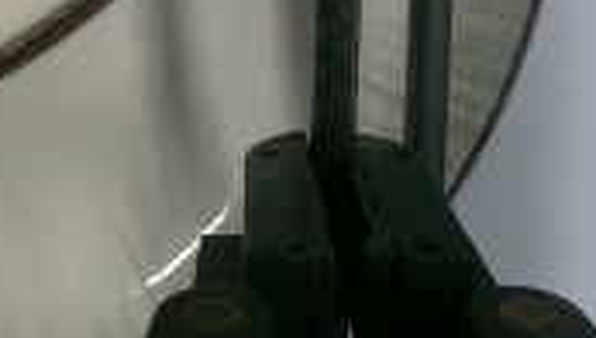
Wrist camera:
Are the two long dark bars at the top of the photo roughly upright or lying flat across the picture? They are roughly upright in the picture.
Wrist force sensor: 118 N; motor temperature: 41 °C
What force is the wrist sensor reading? 118 N
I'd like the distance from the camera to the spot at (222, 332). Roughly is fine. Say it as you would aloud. Sixty-eight millimetres.
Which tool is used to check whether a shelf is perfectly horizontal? A spirit level
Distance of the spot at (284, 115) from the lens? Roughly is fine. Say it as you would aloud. One hundred thirty-two millimetres.
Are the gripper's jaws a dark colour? Yes, they are dark.
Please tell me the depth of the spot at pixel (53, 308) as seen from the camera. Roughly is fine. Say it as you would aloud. One hundred twenty-eight millimetres.
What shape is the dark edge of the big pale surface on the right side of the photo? It is a smooth curve, like part of a circle.
